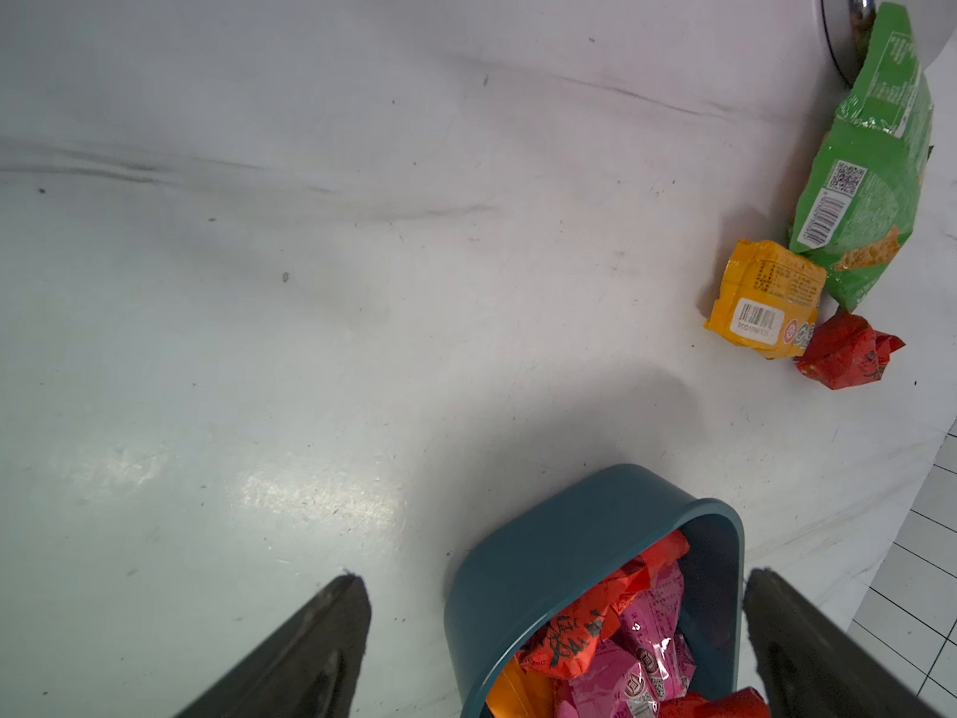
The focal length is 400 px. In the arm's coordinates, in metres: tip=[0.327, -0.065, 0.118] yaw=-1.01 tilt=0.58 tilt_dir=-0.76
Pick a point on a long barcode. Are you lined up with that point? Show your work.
Long barcode: pixel (822, 219)
Going straight down, the gripper lands at: (412, 417)
Gap right in the picture ≈ 0.235 m
Gap up in the picture ≈ 0.072 m
Picture right, in the arm's axes = (cos(yaw), sin(yaw)) = (cos(-1.01), sin(-1.01)) = (0.532, -0.847)
Picture up, in the arm's axes = (-sin(yaw), cos(yaw)) = (0.847, 0.532)
Move = gap right × picture right + gap up × picture up = 0.235 × (0.532, -0.847) + 0.072 × (0.847, 0.532) = (0.186, -0.161) m
New position = tip + move = (0.327, -0.065) + (0.186, -0.161) = (0.513, -0.226) m
Distance to move = √(0.186² + (-0.161)²) = 0.246 m
Lined up (within 0.02 m)? 0.246 ≥ 0.02, so no
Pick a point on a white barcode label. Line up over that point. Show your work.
White barcode label: pixel (756, 318)
Going straight down, the gripper lands at: (412, 417)
Gap right in the picture ≈ 0.186 m
Gap up in the picture ≈ 0.023 m
Picture right, in the arm's axes = (cos(yaw), sin(yaw)) = (cos(-1.01), sin(-1.01)) = (0.532, -0.847)
Picture up, in the arm's axes = (-sin(yaw), cos(yaw)) = (0.847, 0.532)
Move = gap right × picture right + gap up × picture up = 0.186 × (0.532, -0.847) + 0.023 × (0.847, 0.532) = (0.118, -0.145) m
New position = tip + move = (0.327, -0.065) + (0.118, -0.145) = (0.445, -0.210) m
Distance to move = √(0.118² + (-0.145)²) = 0.187 m
Already lined up (within 0.02 m)? 0.187 ≥ 0.02, so no
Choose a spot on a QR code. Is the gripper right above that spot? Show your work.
QR code: pixel (846, 178)
Going straight down, the gripper lands at: (412, 417)
Gap right in the picture ≈ 0.246 m
Gap up in the picture ≈ 0.093 m
Picture right, in the arm's axes = (cos(yaw), sin(yaw)) = (cos(-1.01), sin(-1.01)) = (0.532, -0.847)
Picture up, in the arm's axes = (-sin(yaw), cos(yaw)) = (0.847, 0.532)
Move = gap right × picture right + gap up × picture up = 0.246 × (0.532, -0.847) + 0.093 × (0.847, 0.532) = (0.210, -0.159) m
New position = tip + move = (0.327, -0.065) + (0.210, -0.159) = (0.537, -0.224) m
Distance to move = √(0.210² + (-0.159)²) = 0.263 m
Lined up (within 0.02 m)? 0.263 ≥ 0.02, so no
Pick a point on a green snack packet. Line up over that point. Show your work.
Green snack packet: pixel (869, 142)
Going straight down, the gripper lands at: (412, 417)
Gap right in the picture ≈ 0.258 m
Gap up in the picture ≈ 0.111 m
Picture right, in the arm's axes = (cos(yaw), sin(yaw)) = (cos(-1.01), sin(-1.01)) = (0.532, -0.847)
Picture up, in the arm's axes = (-sin(yaw), cos(yaw)) = (0.847, 0.532)
Move = gap right × picture right + gap up × picture up = 0.258 × (0.532, -0.847) + 0.111 × (0.847, 0.532) = (0.231, -0.159) m
New position = tip + move = (0.327, -0.065) + (0.231, -0.159) = (0.558, -0.224) m
Distance to move = √(0.231² + (-0.159)²) = 0.280 m
Already lined up (within 0.02 m)? 0.280 ≥ 0.02, so no
